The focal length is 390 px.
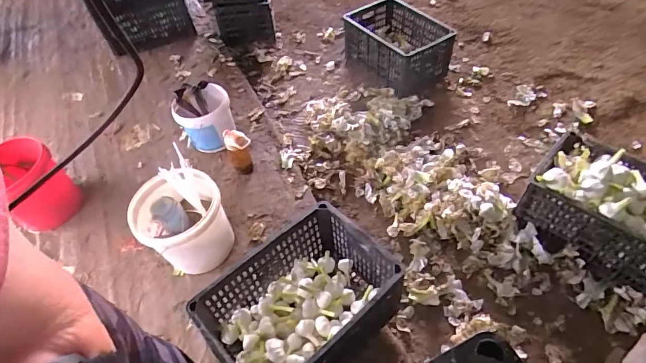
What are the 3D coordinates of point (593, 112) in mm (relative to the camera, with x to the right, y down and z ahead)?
(1033, -265, 1497)

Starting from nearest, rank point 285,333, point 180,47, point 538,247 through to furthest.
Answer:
point 285,333
point 538,247
point 180,47

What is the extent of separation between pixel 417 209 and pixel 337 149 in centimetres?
39.0

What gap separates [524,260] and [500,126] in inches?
22.67

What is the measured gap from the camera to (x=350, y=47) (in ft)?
5.758

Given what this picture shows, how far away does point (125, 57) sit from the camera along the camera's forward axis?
173.8cm

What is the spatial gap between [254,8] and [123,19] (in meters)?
0.545

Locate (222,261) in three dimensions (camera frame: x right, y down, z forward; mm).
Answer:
(-307, 244, 1204)

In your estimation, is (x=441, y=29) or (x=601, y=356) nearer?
(x=601, y=356)

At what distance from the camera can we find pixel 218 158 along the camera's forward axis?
146.4 cm

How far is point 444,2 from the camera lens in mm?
1999

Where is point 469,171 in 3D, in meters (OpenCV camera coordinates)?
(0.530, -0.037, 1.422)

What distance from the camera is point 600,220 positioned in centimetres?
103.2

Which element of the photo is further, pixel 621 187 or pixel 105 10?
pixel 105 10

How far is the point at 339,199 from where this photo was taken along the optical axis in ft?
4.614

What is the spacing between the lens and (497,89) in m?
1.650

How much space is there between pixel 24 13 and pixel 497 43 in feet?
8.059

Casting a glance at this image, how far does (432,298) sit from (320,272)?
0.351 meters

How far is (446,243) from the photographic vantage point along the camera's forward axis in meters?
1.252

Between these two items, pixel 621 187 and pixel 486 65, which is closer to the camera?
pixel 621 187

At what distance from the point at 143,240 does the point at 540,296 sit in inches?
44.19

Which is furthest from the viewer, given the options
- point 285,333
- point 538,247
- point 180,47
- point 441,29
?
point 180,47

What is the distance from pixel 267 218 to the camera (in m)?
1.275
